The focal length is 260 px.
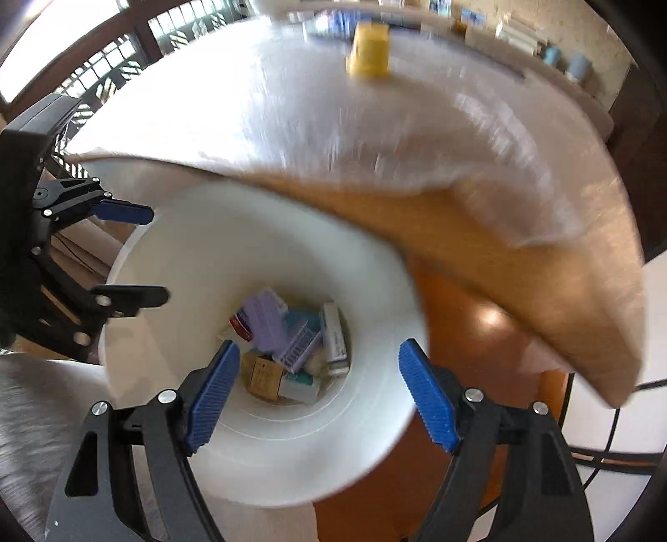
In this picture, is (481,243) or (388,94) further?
(388,94)

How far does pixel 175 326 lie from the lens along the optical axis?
239 millimetres

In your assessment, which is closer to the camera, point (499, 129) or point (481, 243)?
point (481, 243)

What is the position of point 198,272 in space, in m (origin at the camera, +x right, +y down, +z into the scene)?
(-0.152, 0.000, 0.261)

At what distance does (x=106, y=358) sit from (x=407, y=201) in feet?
0.813

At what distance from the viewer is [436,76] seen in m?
0.166

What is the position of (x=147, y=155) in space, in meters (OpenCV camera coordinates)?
(-0.138, -0.090, 0.141)

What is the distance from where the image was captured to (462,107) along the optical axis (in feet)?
0.475

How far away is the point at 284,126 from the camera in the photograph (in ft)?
0.443

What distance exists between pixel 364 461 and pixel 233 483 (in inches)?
4.22

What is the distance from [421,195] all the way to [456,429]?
0.097 meters

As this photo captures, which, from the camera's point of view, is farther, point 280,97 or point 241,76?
point 241,76

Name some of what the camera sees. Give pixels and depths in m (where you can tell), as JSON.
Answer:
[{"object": "counter", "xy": [249, 103], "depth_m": 0.150}, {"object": "yellow box", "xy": [369, 49]}]

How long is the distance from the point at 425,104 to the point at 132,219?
24.3 centimetres

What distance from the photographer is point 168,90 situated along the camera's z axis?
0.607 ft

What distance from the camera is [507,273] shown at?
0.095 metres

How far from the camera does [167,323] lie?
229 mm

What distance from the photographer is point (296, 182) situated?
0.385ft
